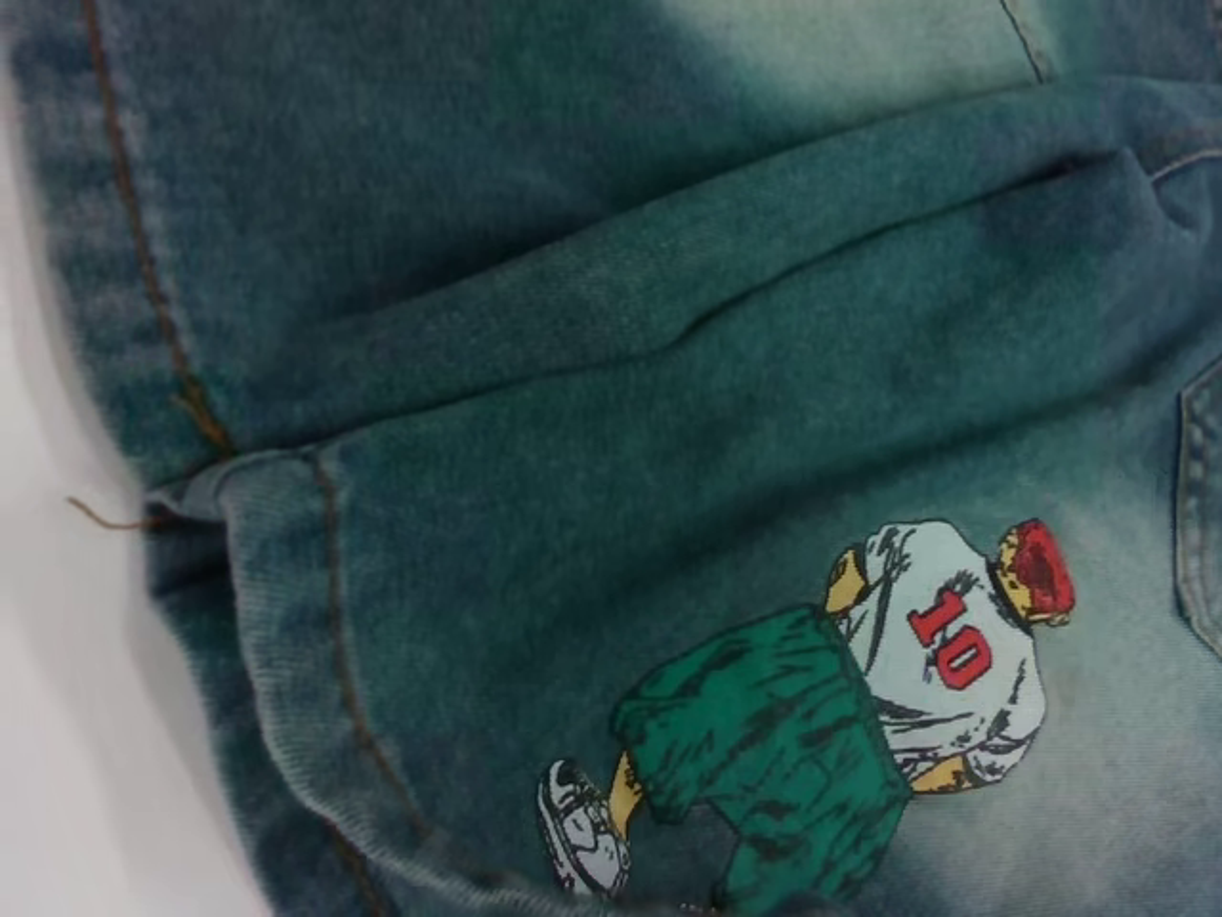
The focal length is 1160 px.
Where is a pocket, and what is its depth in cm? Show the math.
Location: (1198, 501)
Edge pixels: (1199, 377), (1199, 635)
Size in the image = 635 - 377 = 258 px
Real size ~ 7.3 cm
Distance from the camera = focal length * real size / size in the image = 1160 * 7.3 / 258 = 32.8 cm
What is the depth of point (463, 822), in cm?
18.5
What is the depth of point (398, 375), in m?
0.187
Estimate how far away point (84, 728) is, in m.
0.166
